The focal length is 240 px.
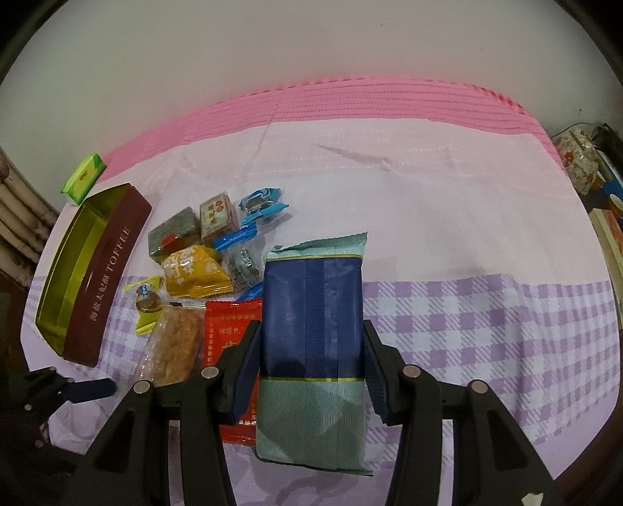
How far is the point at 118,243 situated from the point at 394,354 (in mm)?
298

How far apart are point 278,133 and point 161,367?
0.292 m

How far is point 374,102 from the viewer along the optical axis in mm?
287

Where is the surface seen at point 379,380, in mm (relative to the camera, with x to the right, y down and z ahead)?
(25, 41, 77)

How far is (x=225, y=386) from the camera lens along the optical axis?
0.071 m

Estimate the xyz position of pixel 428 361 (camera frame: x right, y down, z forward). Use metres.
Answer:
(0.079, 0.063, 0.138)

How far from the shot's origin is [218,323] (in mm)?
167

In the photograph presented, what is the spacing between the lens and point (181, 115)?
1.296 ft

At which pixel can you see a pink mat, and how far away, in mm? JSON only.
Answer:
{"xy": [351, 101], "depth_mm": 294}

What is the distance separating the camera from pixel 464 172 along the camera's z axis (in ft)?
0.662

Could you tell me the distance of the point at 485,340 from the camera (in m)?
0.132

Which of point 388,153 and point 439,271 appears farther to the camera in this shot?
point 388,153

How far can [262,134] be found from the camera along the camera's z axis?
28.6cm

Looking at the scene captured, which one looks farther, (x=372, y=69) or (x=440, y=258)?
(x=372, y=69)

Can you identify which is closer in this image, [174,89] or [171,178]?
[171,178]

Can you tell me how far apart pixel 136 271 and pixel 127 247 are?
0.132 ft

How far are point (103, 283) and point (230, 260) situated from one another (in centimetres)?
17.6

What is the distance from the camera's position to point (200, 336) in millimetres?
165

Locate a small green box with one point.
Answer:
(84, 177)
